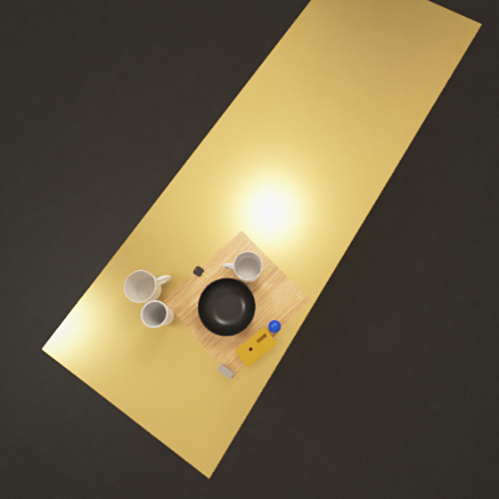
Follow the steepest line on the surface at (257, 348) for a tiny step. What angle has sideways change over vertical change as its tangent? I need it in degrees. ~90°
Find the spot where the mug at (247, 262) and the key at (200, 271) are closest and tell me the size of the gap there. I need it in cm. ~5.9 cm
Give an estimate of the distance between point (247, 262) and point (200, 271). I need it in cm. ~14.1 cm
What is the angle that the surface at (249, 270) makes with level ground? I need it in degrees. ~0°
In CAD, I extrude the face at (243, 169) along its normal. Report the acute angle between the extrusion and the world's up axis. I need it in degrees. ~0°
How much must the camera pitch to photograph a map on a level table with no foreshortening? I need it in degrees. ~15°
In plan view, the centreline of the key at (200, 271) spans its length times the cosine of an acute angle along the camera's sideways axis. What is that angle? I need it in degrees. ~31°
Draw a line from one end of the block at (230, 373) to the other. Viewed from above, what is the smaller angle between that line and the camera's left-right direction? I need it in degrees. ~36°
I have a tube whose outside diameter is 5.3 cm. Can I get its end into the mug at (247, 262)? Yes
